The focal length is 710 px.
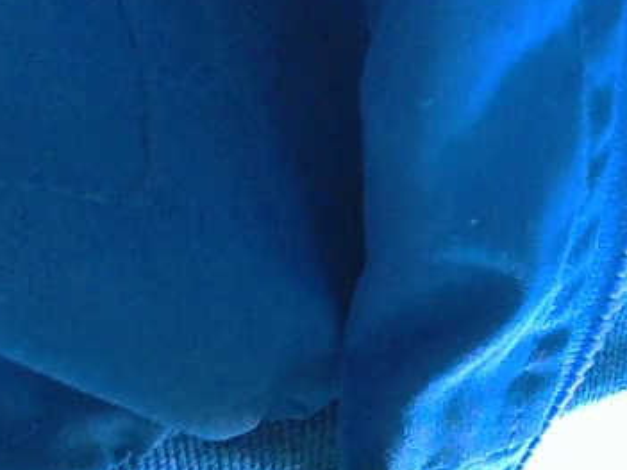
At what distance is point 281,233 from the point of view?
10.2 cm

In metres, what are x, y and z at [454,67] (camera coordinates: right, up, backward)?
(0.018, 0.021, -0.088)

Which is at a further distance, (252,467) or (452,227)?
(252,467)

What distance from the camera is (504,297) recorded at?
0.10m

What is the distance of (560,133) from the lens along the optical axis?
0.10 meters

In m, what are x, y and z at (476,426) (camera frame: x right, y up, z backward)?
(0.027, -0.032, -0.115)

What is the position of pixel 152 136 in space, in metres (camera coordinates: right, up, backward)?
(-0.021, 0.013, -0.096)

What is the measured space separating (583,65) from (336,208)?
0.04 metres

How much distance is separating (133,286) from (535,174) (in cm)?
5.8

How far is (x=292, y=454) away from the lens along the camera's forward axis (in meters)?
0.12

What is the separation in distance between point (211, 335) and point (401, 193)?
0.109 feet

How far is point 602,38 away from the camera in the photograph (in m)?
0.11

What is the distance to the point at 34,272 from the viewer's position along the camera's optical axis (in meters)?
0.09

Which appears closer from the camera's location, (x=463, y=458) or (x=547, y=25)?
(x=547, y=25)

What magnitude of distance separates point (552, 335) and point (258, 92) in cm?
6.6

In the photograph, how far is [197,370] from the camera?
3.91 inches

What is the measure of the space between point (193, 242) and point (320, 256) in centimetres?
1.9

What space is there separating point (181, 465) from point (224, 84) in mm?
59

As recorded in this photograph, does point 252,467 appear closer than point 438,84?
No

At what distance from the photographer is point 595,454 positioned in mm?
159

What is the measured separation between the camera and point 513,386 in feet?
0.39
